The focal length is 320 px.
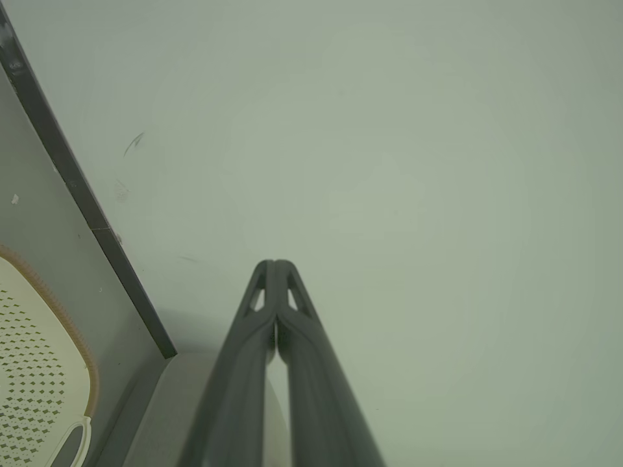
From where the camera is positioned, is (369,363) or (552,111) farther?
(369,363)

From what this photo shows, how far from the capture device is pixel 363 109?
463mm

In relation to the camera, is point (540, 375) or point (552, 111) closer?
point (552, 111)

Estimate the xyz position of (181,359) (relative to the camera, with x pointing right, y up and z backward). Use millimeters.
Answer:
(-273, -267, -656)

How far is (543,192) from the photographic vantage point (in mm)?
524

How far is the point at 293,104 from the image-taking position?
0.461 meters

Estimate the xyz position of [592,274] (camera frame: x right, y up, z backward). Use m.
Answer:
(0.511, -0.075, -0.612)

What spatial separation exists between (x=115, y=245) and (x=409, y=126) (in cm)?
59.5

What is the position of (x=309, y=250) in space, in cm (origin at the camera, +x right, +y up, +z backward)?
(-0.3, -3.2, -61.1)

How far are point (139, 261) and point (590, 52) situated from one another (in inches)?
31.75

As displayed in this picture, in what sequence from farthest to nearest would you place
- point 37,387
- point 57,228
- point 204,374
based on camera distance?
point 204,374
point 57,228
point 37,387

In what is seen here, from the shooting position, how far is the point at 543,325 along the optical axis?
690 mm

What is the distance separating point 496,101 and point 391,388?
0.700m

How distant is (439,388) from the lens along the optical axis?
0.825 m

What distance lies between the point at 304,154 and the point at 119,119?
0.303m

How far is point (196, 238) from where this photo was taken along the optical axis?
60.5 cm

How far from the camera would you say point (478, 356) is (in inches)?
29.61

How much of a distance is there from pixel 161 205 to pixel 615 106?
2.334 feet

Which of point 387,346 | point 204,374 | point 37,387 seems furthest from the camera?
point 387,346

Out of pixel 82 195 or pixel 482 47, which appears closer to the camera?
pixel 482 47

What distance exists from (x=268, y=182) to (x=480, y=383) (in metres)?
0.709

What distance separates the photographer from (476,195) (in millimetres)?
534

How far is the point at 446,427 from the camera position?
924 millimetres
